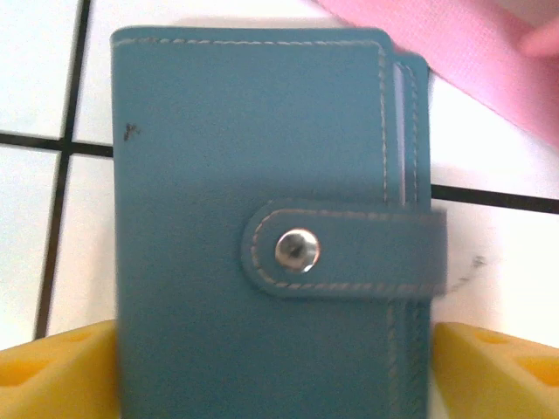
Question: Which one is deeper in the image, pixel (70, 115) or the metal snap stud near (297, 250)?
Answer: Pixel (70, 115).

Question: How far from the camera would you say the teal wallet near (263, 175) is?
Answer: ~7.7 cm.

Question: What's the depth to pixel (536, 368)?
Answer: ~7.1 cm.

Question: Using depth, how far is the metal snap stud near (297, 250) from the teal wallet near (263, 175)?
Answer: ~1.8 cm.

